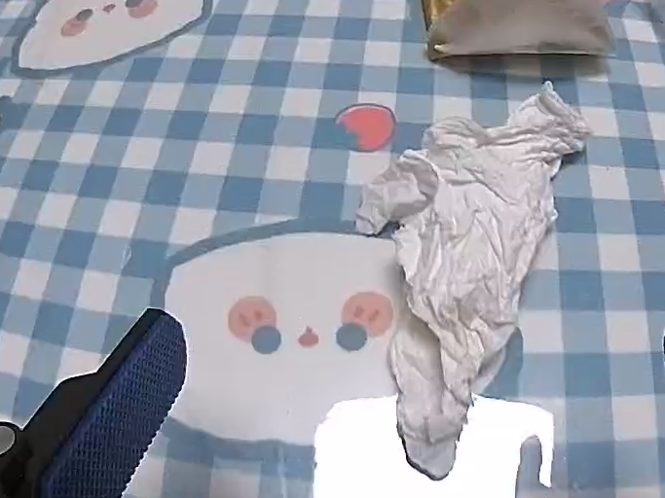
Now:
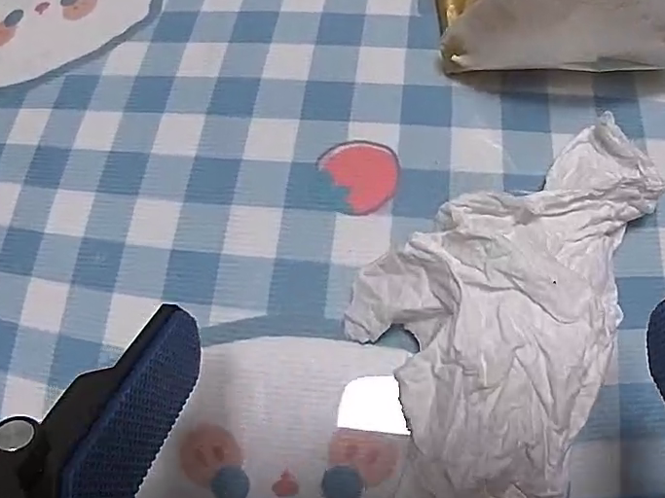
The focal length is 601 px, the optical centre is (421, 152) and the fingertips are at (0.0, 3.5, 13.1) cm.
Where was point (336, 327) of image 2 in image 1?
[349, 225]
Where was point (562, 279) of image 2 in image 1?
[508, 173]
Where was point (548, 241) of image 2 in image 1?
[501, 157]
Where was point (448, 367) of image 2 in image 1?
[429, 227]
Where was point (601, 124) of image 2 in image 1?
[544, 92]
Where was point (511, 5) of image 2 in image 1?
[476, 4]
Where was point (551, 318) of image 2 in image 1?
[501, 200]
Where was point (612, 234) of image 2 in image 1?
[550, 162]
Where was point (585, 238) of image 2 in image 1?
[528, 160]
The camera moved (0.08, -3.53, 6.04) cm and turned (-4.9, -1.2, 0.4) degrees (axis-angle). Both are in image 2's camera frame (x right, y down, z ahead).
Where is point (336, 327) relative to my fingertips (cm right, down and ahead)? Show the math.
In image 1: (349, 225)
Lens distortion: small
With the camera's turn undone = (349, 225) rotated by (4.9, 1.2, -0.4) degrees = (363, 174)
Shift in y = 174 - 327 = -153 px
Pixels from centre = 174 - 152 = 22 px
Depth = (focal length * move down - pixels from centre * move ahead) / shift = (601 * (-3.53) - 22 * 6.04) / (-153) = (-2121.53 - 132.88) / (-153) = -2254.41 / (-153) = 14.7 cm
Right of the camera ≈ -2.2 cm
Down from the camera ≈ 4.5 cm
From the fingertips = (right, down, depth) - fingertips = (-2.2, 4.5, 14.7) - (0.0, 3.5, 13.1) = (-2.2, 1.0, 1.6) cm
If I closed now, would that point be between the fingertips? maybe
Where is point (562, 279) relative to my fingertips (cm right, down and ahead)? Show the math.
In image 1: (508, 173)
Lens distortion: small
With the camera's turn undone = (508, 173) rotated by (4.9, 1.2, -0.4) degrees = (521, 121)
Shift in y = 121 - 279 = -158 px
Pixels from centre = 121 - 152 = -31 px
Depth = (focal length * move down - pixels from centre * move ahead) / shift = (601 * (-3.53) - (-31) * 6.04) / (-158) = (-2121.53 - (-187.24)) / (-158) = -1934.29 / (-158) = 12.2 cm
Right of the camera ≈ 3.0 cm
Down from the camera ≈ 2.7 cm
From the fingertips = (right, down, depth) - fingertips = (3.0, 2.7, 12.2) - (0.0, 3.5, 13.1) = (3.0, -0.8, -0.9) cm
If I closed now, would that point be between the fingertips? maybe
